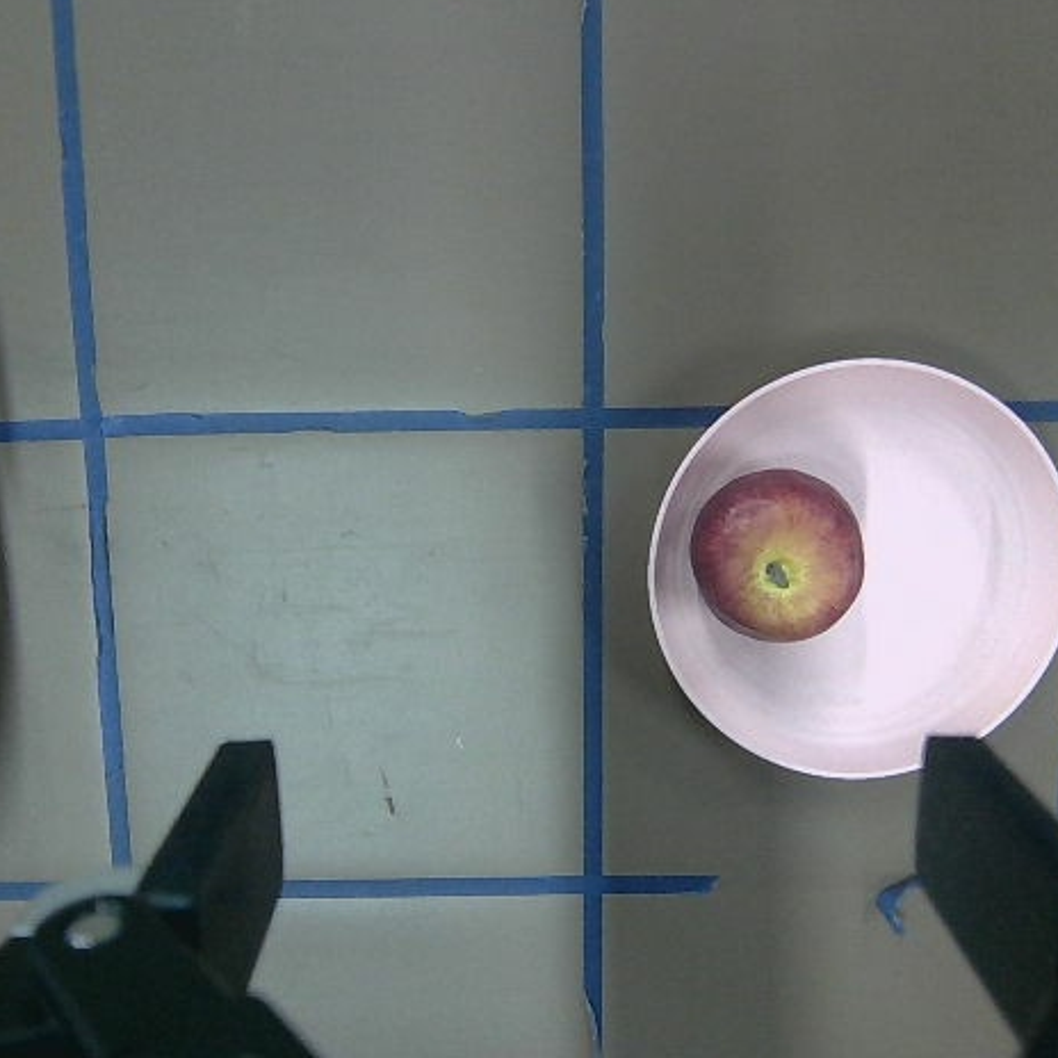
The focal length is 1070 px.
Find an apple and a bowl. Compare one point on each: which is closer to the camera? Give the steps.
Apple: at (778, 562), depth ≈ 44.1 cm
Bowl: at (949, 635), depth ≈ 51.5 cm
Depths: 44.1 < 51.5
Answer: apple
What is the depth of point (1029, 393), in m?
0.503
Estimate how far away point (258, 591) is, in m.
0.514
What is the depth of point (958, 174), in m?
0.488
